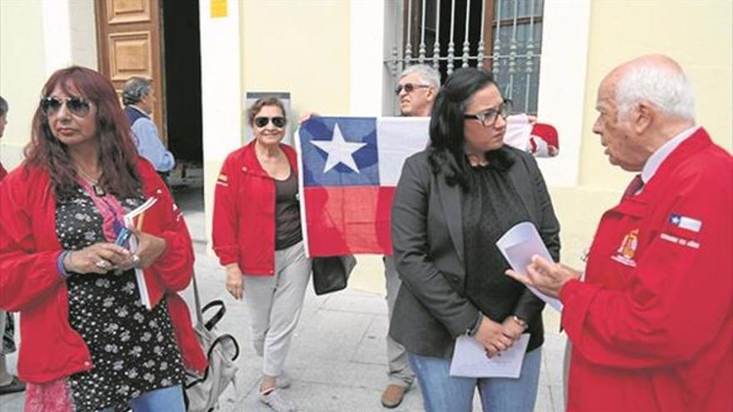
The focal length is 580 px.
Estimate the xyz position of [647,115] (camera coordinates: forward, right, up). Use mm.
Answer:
(1372, 665, 215)

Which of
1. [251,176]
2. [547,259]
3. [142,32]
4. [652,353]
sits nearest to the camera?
[652,353]

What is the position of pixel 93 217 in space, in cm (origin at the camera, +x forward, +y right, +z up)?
(197, -92, -4)

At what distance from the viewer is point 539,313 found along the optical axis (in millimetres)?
2004

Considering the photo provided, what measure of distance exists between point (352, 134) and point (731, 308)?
8.01 ft

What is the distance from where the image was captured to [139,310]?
207 cm

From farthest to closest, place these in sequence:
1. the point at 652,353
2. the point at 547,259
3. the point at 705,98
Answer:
1. the point at 705,98
2. the point at 547,259
3. the point at 652,353

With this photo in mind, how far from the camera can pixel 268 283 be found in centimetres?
324

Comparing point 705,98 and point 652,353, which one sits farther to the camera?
point 705,98

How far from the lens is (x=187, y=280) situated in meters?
2.20

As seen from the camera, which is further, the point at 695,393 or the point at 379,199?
the point at 379,199

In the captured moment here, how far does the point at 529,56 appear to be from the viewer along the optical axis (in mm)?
4512

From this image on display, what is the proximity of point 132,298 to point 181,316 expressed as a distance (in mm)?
287

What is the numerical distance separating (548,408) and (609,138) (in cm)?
230

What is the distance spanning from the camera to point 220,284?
5371mm

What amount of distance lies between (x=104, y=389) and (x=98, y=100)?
3.30 feet

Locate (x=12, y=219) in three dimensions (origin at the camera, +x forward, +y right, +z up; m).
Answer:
(1.88, -1.14, -0.04)

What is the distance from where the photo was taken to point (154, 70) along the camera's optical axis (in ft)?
21.1

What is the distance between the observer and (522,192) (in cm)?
201

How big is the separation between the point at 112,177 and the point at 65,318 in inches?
19.7

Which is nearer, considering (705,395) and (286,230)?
(705,395)

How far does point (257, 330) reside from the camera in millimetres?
3342

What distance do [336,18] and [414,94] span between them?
2.07 metres
